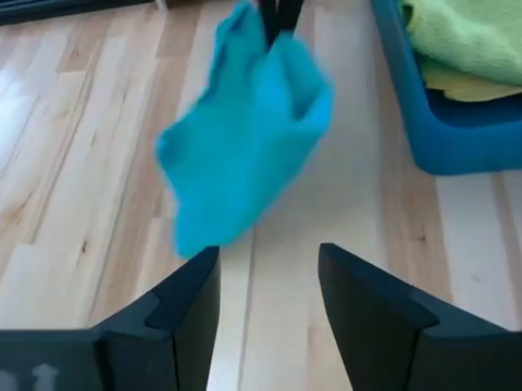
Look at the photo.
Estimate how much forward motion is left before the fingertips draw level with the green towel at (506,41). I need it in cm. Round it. Still 17 centimetres.
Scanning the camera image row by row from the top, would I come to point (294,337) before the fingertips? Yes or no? No.
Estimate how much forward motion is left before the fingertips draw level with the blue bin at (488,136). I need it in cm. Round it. Still 11 centimetres.
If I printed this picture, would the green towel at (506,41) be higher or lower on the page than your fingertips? The green towel at (506,41) is higher in the picture.
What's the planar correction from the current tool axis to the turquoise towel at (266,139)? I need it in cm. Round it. Move 1 centimetre to the right and 2 centimetres up.
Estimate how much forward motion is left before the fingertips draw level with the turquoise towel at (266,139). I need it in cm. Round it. Still 8 centimetres.
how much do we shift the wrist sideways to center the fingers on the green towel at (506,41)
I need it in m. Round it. About 0.18 metres to the right.
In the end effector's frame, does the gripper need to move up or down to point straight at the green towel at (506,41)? In the gripper's frame, the vertical direction toward the green towel at (506,41) is up.
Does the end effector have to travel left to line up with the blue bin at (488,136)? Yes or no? No.
